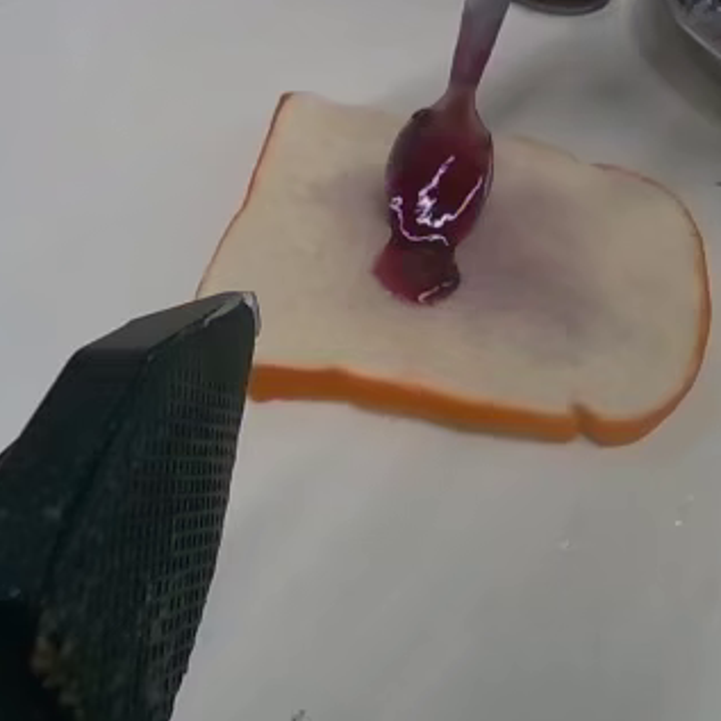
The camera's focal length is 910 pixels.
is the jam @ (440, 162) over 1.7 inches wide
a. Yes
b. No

b

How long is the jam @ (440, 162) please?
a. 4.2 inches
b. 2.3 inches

b

